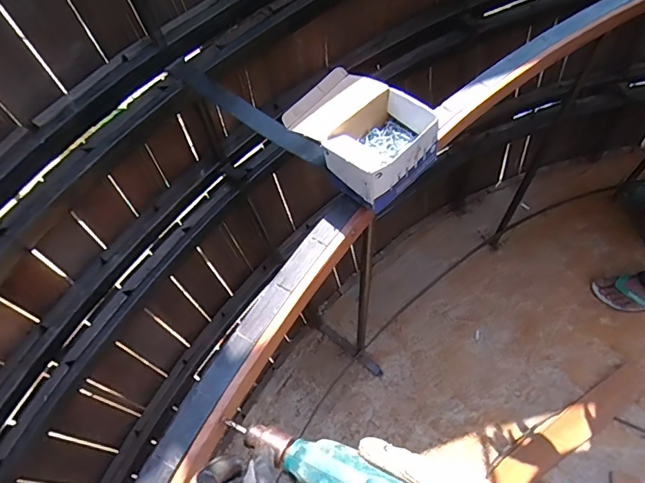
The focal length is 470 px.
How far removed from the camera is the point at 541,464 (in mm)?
1191

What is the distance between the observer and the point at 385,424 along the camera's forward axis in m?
1.238

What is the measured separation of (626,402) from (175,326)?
3.910ft

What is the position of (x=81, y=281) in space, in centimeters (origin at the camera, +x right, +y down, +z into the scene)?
(-41.3, 6.8, 80.6)

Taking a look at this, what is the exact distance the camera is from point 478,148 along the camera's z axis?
1.455 meters

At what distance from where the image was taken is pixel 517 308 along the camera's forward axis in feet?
4.664

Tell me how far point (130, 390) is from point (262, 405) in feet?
1.415

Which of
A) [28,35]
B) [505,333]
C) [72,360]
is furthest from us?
[505,333]

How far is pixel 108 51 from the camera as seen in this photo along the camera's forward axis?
72.3cm

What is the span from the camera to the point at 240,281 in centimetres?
116.5

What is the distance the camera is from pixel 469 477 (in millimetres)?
1171

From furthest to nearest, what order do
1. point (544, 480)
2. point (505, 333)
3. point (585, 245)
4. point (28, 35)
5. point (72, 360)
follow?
point (585, 245) > point (505, 333) > point (544, 480) > point (72, 360) > point (28, 35)

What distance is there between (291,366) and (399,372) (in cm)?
30.9

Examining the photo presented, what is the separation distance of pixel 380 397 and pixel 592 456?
0.553 meters

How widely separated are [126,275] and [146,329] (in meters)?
0.141

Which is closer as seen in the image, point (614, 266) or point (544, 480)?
point (544, 480)

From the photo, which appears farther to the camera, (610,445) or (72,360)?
(610,445)

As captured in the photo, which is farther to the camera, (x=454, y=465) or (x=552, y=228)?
(x=552, y=228)

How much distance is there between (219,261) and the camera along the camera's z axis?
107.7cm

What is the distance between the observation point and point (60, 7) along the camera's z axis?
0.650 m

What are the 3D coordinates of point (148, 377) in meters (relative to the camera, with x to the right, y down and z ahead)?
(-0.371, 0.289, 1.001)

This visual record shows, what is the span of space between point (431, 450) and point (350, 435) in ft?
0.689

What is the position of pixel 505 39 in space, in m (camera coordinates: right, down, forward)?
(0.486, -0.536, 1.247)
